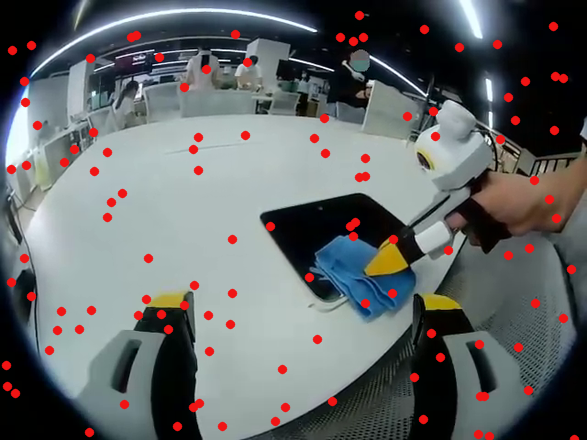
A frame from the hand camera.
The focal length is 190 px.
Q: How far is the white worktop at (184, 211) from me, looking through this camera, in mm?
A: 271 millimeters
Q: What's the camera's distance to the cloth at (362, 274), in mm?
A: 200 millimeters
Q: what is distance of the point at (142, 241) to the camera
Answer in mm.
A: 203 millimeters
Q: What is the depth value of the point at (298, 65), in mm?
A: 3028 millimeters
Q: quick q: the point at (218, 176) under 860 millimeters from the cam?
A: Yes
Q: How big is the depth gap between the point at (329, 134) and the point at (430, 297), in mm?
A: 838 millimeters
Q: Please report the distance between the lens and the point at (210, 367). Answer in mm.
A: 118 millimeters
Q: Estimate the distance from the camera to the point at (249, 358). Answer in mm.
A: 135 millimeters
